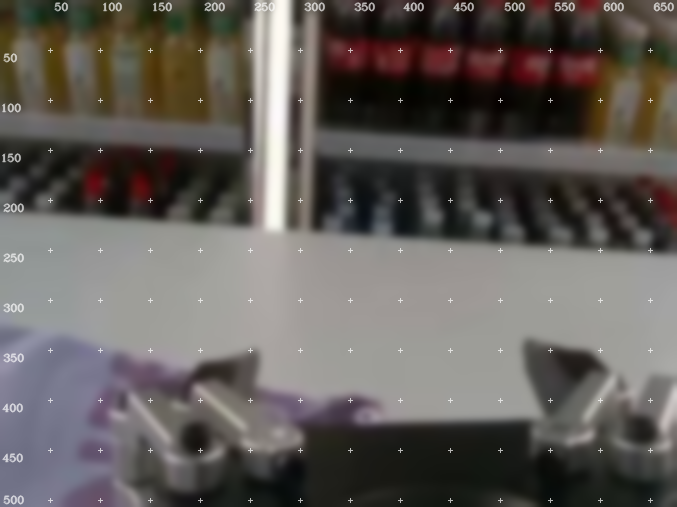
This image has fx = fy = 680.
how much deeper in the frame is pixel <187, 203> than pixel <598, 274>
Just about 26.4 inches.
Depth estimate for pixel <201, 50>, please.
Somewhere near 40.8 inches.
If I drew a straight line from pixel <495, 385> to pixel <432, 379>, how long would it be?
About 1.4 inches.
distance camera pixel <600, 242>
The depth is 43.0 inches.
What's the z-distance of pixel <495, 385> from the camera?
About 15.2 inches from the camera.
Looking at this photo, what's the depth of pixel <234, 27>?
Roughly 40.1 inches from the viewpoint.
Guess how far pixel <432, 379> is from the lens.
It's about 15.3 inches away.
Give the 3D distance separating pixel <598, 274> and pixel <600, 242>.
roughly 24.7 inches
